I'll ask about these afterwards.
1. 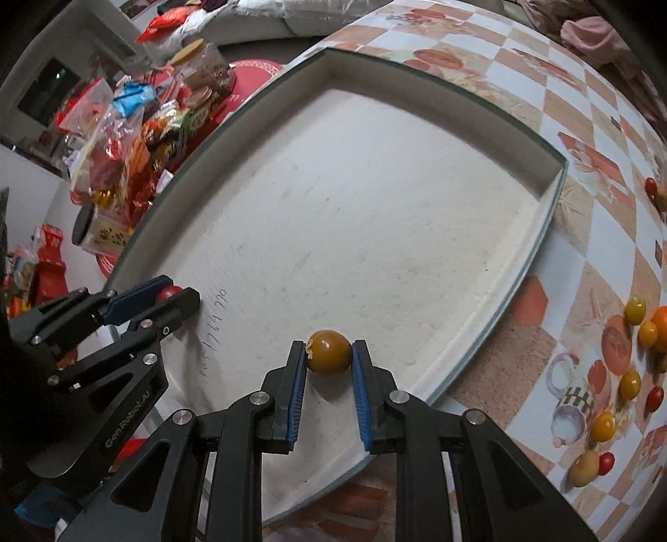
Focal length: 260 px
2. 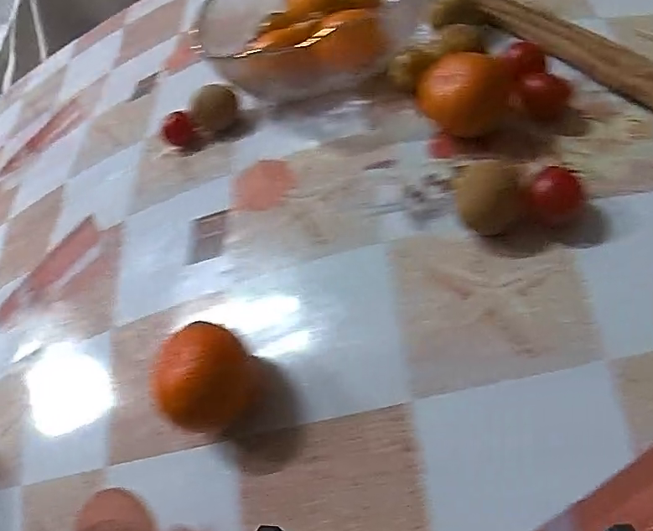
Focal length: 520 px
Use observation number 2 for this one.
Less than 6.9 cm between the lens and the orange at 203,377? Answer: No.
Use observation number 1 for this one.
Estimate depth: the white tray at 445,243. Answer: 13.2 cm.
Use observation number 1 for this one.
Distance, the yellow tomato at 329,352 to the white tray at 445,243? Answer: 8.6 cm.
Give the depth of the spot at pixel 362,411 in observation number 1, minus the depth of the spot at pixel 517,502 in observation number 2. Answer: -4.9 cm.
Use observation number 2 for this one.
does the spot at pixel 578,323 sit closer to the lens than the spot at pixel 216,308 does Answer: Yes.
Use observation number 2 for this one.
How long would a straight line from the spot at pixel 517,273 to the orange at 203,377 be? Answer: 11.0 cm.
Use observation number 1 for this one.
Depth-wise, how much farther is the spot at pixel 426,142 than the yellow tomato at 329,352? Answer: 3.5 cm.
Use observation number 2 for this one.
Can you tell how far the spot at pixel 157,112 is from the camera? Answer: 30.9 cm.
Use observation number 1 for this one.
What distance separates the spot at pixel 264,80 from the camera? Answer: 49.1 cm.
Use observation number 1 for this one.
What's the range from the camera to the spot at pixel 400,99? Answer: 15.8 cm.
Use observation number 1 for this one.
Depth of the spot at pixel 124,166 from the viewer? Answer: 40.1 cm.
